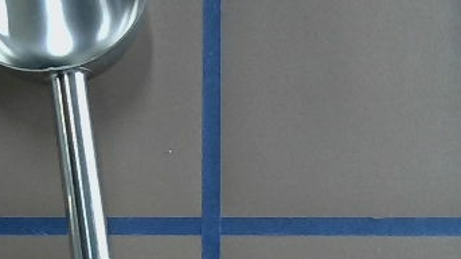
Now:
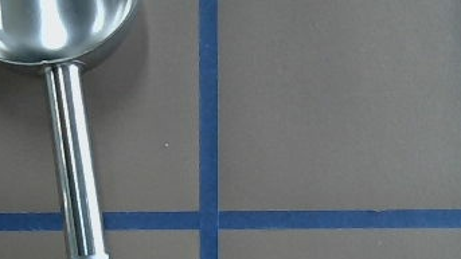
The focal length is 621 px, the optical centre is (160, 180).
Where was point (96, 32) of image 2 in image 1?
[101, 40]
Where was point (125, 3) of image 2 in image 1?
[131, 11]
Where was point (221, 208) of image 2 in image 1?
[223, 214]
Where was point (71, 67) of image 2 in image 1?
[77, 74]
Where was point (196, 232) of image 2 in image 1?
[198, 238]
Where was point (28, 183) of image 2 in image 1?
[33, 187]
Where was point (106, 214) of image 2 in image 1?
[110, 219]
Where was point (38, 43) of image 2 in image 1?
[44, 50]
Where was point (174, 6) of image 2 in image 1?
[178, 14]
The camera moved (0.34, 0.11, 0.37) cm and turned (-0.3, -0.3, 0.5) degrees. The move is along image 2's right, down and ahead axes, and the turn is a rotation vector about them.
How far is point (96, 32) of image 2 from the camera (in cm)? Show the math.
Match in image 1: (101, 40)
Lens distortion: small
With the camera's turn undone = (101, 40) rotated by (0.3, 0.3, -0.5) degrees = (103, 37)
Disparity in x = 103 − 96 = 7 px, too small to triangulate
Depth ≈ 31.2 cm
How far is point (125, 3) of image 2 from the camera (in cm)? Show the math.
Match in image 1: (131, 11)
Lens distortion: small
With the camera's turn undone = (131, 11) rotated by (0.3, 0.3, -0.5) degrees = (133, 8)
Disparity in x = 133 − 125 = 8 px, too small to triangulate
Depth ≈ 30.9 cm
